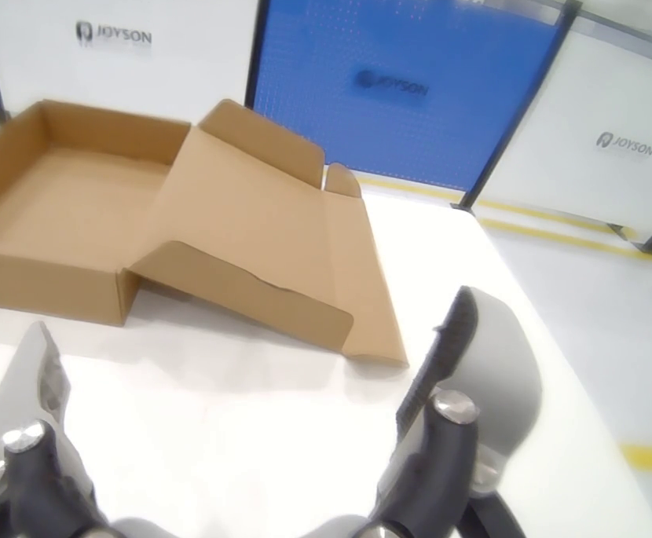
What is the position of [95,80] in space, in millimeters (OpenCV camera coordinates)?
(-1310, -1095, 2028)

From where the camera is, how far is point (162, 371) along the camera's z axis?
0.28 metres

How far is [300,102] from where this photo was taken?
2247mm

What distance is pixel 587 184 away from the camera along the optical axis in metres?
2.91

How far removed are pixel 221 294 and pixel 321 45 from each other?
84.44 inches

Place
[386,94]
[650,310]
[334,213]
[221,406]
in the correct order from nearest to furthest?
[221,406] < [334,213] < [386,94] < [650,310]

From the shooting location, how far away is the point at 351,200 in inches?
23.24

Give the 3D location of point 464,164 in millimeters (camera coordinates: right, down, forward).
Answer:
(872, -663, 2669)

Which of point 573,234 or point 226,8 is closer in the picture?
point 226,8

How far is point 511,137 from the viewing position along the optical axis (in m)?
2.58

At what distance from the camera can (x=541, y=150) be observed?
2.68 metres

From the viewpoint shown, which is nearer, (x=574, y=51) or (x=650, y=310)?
(x=574, y=51)

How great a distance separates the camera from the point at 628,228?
3.26 meters

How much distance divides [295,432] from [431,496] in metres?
0.23

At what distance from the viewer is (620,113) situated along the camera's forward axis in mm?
2583

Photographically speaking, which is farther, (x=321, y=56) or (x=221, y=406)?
(x=321, y=56)

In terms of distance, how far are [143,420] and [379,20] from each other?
229.9cm

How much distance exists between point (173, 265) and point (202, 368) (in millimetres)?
91

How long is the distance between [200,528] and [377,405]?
0.563ft

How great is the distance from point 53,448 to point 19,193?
47.2 centimetres

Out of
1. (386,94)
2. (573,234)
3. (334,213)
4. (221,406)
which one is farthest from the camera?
(573,234)

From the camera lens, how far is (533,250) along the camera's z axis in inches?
106.19

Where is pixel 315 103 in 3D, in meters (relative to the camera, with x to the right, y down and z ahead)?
(-0.069, -0.944, 2.260)
